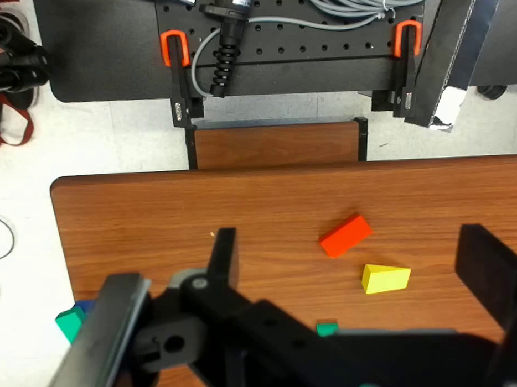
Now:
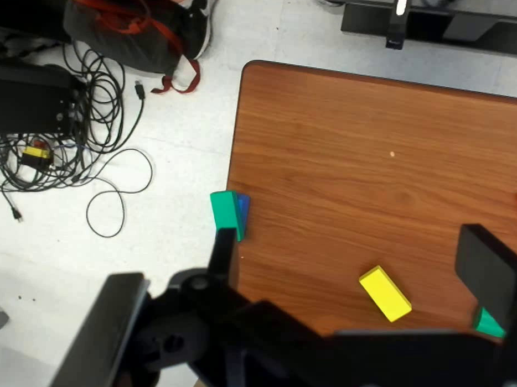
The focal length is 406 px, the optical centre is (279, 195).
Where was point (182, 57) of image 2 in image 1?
[4, 107]
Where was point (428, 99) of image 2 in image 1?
[225, 184]
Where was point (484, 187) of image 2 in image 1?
[292, 241]
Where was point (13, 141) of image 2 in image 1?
out of view
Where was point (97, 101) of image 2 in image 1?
out of view
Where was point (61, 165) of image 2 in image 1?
out of view
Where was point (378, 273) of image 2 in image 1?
hidden
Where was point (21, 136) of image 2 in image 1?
out of view
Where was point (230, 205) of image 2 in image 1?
[78, 321]
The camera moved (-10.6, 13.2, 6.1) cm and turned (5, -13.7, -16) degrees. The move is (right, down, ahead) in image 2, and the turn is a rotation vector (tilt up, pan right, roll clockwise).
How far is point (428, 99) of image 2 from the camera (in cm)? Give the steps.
Match in image 1: (225, 184)
Lens distortion: small
With the camera's turn undone = (225, 184) rotated by (-5, 13.7, 16) degrees = (322, 218)
Disparity in y = 218 − 99 = 119 px
Pixels from centre = 218 − 195 = 23 px
Depth = (focal length × move down − pixels from centre × move ahead) ÷ disparity = (406 × 13.2 − 23 × 6.1) ÷ 119 = (5359.2 − 140.3) ÷ 119 = 5218.9 ÷ 119 = 43.9 cm
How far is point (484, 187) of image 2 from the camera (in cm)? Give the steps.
Match in image 1: (292, 241)
Lens distortion: small
With the camera's turn undone = (292, 241) rotated by (-5, 13.7, 16) degrees = (372, 295)
Disparity in x = 372 − 484 = -112 px
Pixels from centre = 372 − 279 = 93 px
Depth = (focal length × move right − pixels from centre × move ahead) ÷ disparity = (406 × (-10.6) − 93 × 6.1) ÷ (-112) = (-4303.6 − 567.3) ÷ (-112) = -4870.9 ÷ (-112) = 43.5 cm
